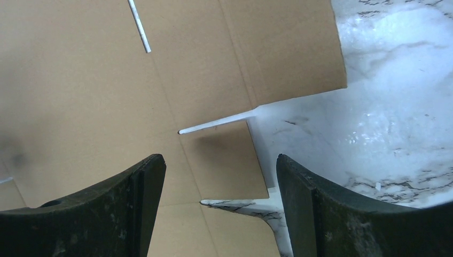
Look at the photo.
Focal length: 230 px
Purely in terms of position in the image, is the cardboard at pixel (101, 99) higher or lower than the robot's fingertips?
higher
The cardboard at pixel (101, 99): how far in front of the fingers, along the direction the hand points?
around 63 millimetres
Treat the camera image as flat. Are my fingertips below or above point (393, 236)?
above
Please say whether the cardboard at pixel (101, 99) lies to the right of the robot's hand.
no
